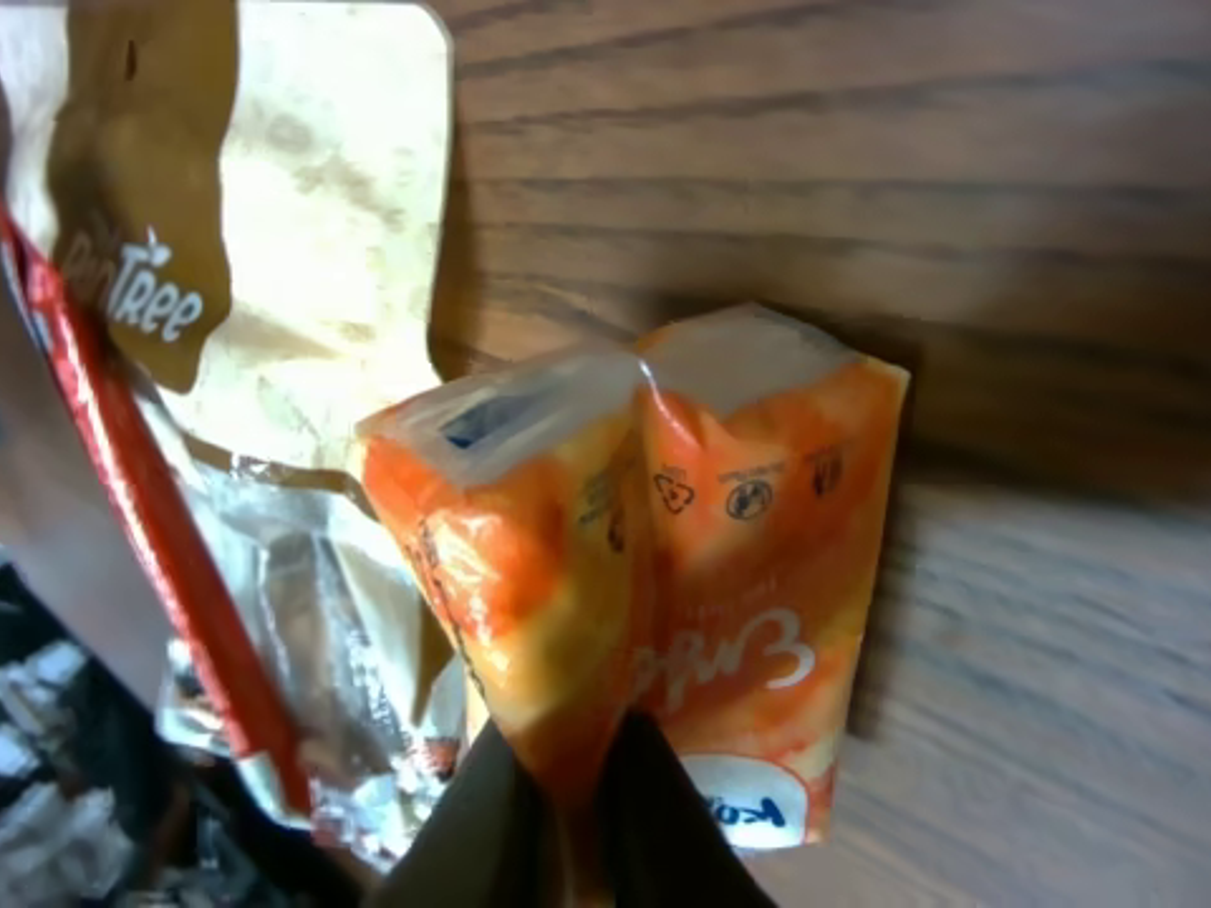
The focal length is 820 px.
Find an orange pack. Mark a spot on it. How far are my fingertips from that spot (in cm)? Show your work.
Where the fingertips would meet: at (584, 750), depth ~ 9.5 cm
Orange pack: at (629, 495), depth ~ 7.8 cm
Ahead = object depth - fingertip depth = 7.8 - 9.5 = -1.7 cm
Right of the fingertips ~ 0.4 cm
Down from the fingertips ~ -3.1 cm
Straight-line distance = sqrt(ahead**2 + right**2 + down**2) = sqrt((-1.7)**2 + 0.4**2 + (-3.1)**2) = 3.6 cm
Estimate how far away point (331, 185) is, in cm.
12.0
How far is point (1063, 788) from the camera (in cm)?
9.9
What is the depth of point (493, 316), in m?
0.126
